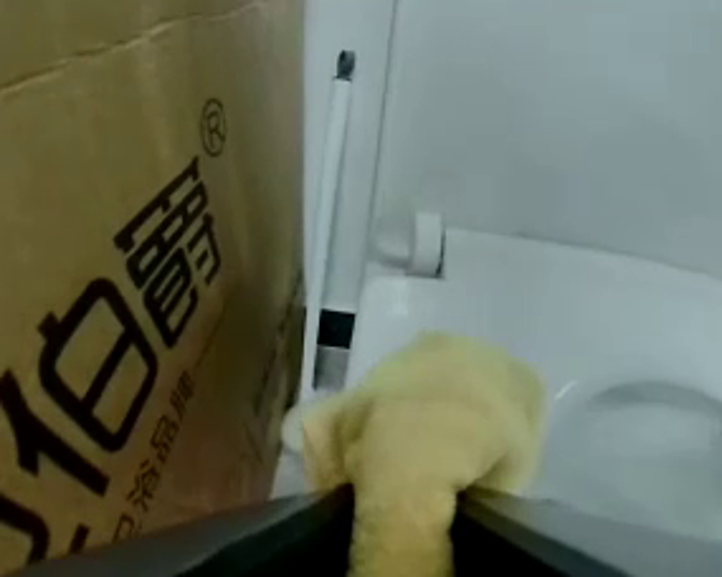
Comparing the spot at pixel 168,175 with the spot at pixel 153,77, the object at greater depth is the spot at pixel 168,175.
Comparing the spot at pixel 426,471 and the spot at pixel 282,264, the smaller distance from the camera belongs to the spot at pixel 426,471.
The spot at pixel 178,46 lies at roughly 15.5cm from the camera.
In the depth comparison of the spot at pixel 538,221 and the spot at pixel 589,79, the closer one is the spot at pixel 589,79.
